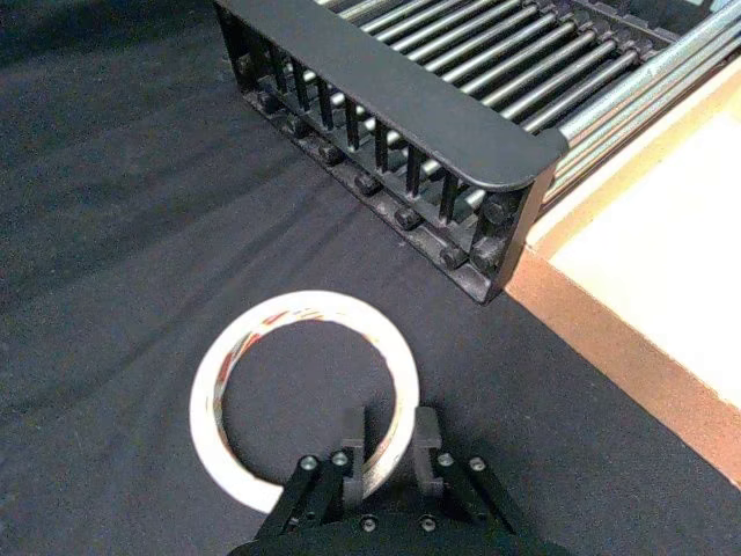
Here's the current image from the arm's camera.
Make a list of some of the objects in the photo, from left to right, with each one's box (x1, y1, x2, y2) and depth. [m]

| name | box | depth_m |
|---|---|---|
| black metal roller rack | [215, 0, 709, 303] | 0.152 |
| cardboard box | [507, 59, 741, 487] | 0.219 |

